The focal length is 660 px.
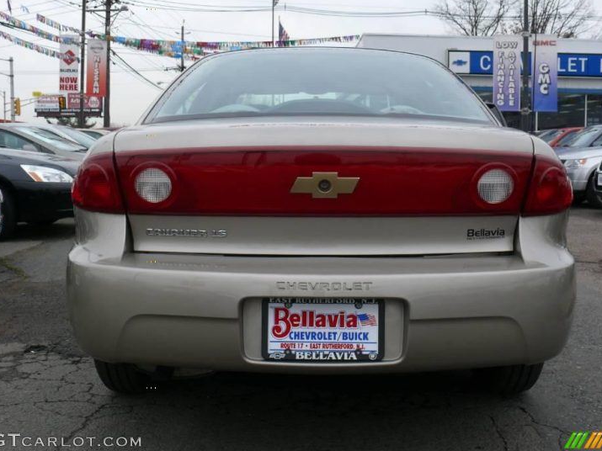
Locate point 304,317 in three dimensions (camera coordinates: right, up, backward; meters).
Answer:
(0.01, -0.28, -2.03)

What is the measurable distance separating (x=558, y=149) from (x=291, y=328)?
1069 centimetres

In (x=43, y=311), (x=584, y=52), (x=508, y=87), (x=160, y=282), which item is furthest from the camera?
(x=584, y=52)

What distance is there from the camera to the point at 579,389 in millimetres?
2811

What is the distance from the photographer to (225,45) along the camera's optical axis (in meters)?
25.3

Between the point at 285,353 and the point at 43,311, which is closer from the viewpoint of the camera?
the point at 285,353

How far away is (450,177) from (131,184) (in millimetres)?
1033

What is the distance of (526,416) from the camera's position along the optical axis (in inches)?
100

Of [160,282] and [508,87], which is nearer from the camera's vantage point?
[160,282]

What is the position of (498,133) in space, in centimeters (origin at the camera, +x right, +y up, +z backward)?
(68, 32, -226)

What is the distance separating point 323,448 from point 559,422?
91cm

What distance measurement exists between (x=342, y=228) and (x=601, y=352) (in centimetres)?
194

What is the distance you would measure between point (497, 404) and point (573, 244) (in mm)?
4692

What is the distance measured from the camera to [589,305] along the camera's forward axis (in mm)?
4260

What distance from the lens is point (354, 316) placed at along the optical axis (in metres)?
2.03

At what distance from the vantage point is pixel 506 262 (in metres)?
2.10

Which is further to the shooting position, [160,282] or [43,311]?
[43,311]

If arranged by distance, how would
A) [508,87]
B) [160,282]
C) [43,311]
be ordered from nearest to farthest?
[160,282] < [43,311] < [508,87]

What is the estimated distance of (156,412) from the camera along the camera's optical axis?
103 inches

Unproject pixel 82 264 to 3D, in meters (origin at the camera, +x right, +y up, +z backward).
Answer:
(-0.70, -0.13, -2.13)

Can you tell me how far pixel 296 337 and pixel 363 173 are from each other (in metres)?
0.55

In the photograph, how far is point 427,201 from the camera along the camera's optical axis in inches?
82.6

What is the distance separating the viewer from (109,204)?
7.19 ft
